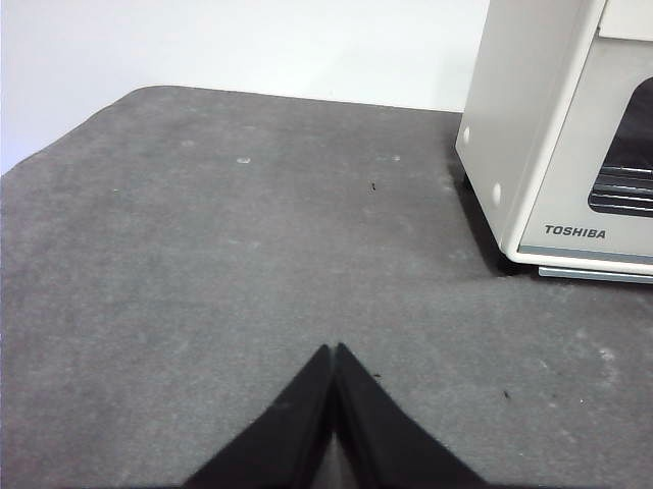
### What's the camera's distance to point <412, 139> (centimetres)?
60.2 cm

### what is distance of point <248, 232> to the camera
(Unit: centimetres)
38.8 cm

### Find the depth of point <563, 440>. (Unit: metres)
0.243 m

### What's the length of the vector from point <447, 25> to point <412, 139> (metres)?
0.185 m

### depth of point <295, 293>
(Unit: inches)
12.8 in

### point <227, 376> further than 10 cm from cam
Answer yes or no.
yes

